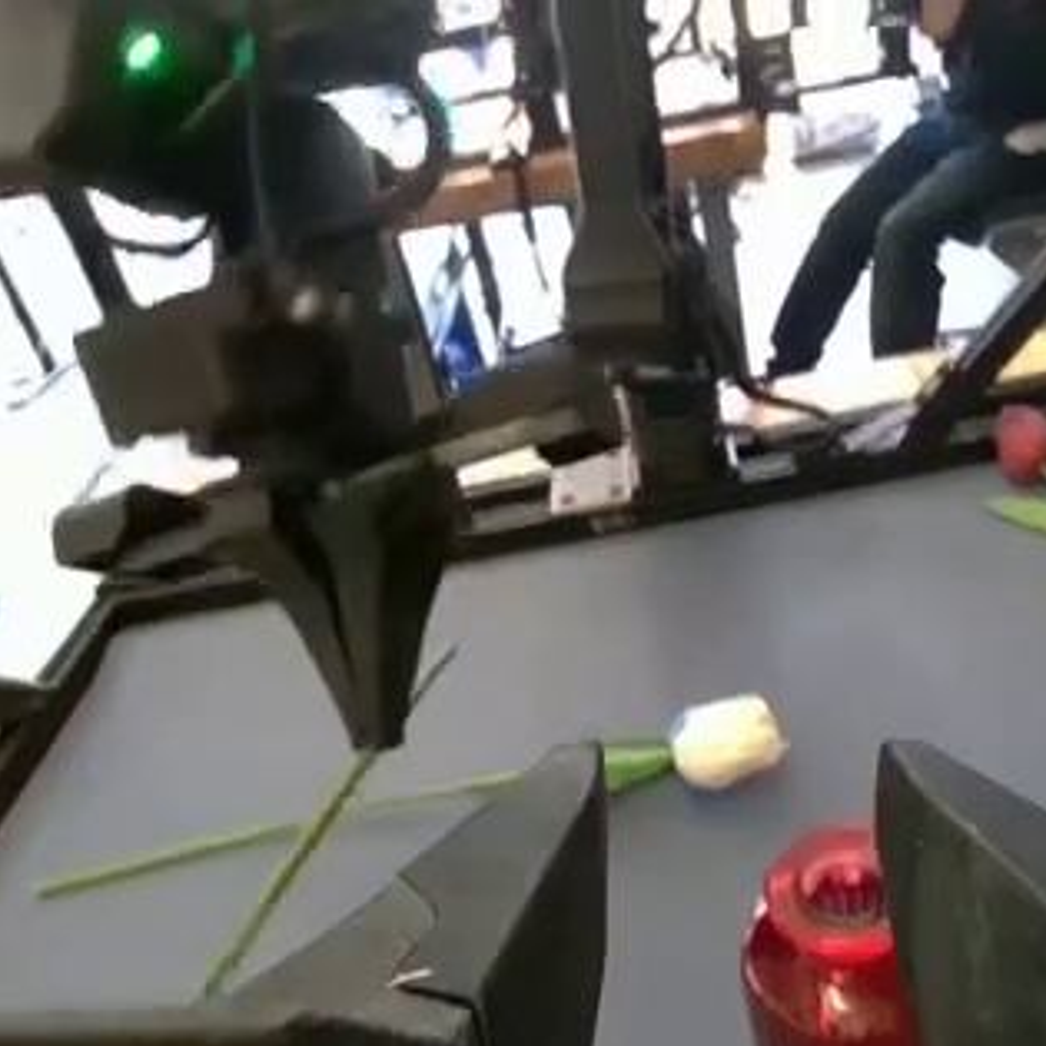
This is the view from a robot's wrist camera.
I'm curious how wide the white tulip @ (725, 745) is. Tell me briefly.

The white tulip @ (725, 745) measures 4.5 centimeters across.

What distance separates the white tulip @ (725, 745) from the red vase @ (825, 964)? Use a full sentence.

From the white tulip @ (725, 745) to the red vase @ (825, 964) it is 21.6 centimeters.

For the red vase @ (825, 964) and the white tulip @ (725, 745), whose distance to the camera is larger? Use a full sentence.

Out of the red vase @ (825, 964) and the white tulip @ (725, 745), the one further from the camera is the white tulip.

